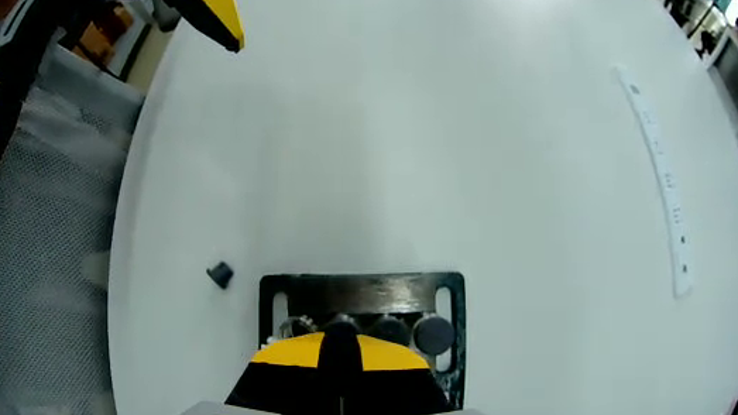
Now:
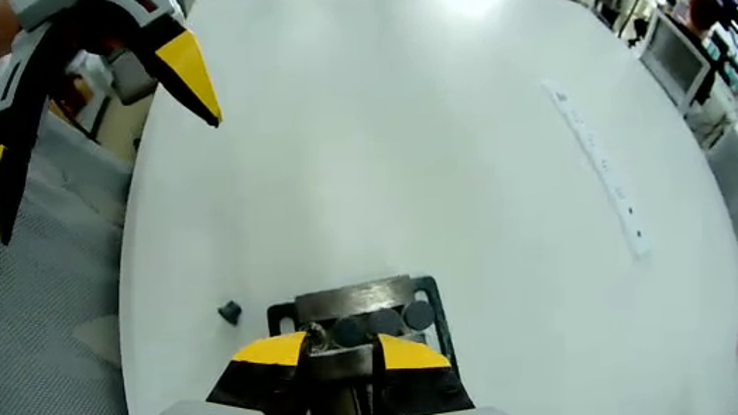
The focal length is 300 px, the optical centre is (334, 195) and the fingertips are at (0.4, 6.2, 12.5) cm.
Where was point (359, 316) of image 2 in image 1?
[362, 317]
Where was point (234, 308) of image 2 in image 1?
[225, 271]
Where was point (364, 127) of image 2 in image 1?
[413, 80]
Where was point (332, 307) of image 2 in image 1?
[334, 298]
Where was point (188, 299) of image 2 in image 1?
[185, 256]
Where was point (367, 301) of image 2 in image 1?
[377, 299]
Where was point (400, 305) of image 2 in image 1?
[415, 313]
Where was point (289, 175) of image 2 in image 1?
[321, 132]
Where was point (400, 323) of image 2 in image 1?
[408, 339]
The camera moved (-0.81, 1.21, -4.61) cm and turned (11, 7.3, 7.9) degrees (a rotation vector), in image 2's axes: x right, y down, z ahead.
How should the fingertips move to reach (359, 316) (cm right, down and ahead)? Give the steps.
In image 1: (362, 317)
Lens distortion: small
With the camera's turn undone = (362, 317) rotated by (-11, -7.3, -7.9) degrees = (347, 386)
Disparity in y = 386 - 316 = 70 px
Pixels from centre = 386 - 195 = 191 px
Depth = (focal length · move down - pixels from centre · move ahead) / disparity = (300 · 1.21 - 191 · (-4.61)) / 70 = (363 - (-880.51)) / 70 = 1243.51 / 70 = 17.8 cm
Right of the camera ≈ 1.5 cm
Down from the camera ≈ 7.6 cm
Offset = (right, down, depth) - fingertips = (1.5, 7.6, 17.8) - (0.4, 6.2, 12.5) = (1.1, 1.4, 5.3) cm
Between the fingers? no
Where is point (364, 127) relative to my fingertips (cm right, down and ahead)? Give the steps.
In image 1: (413, 80)
Lens distortion: too large to triangulate
Depth ≈ 31.7 cm
Right of the camera = (x - centre x) · depth / focal length = (364 - 334) · 31.7 / 300 = 3.2 cm
Down from the camera = (y - centre y) · depth / focal length = (127 - 195) · 31.7 / 300 = -7.2 cm
Offset = (right, down, depth) - fingertips = (3.2, -7.2, 31.7) - (0.4, 6.2, 12.5) = (2.8, -13.4, 19.2) cm
Between the fingers? no
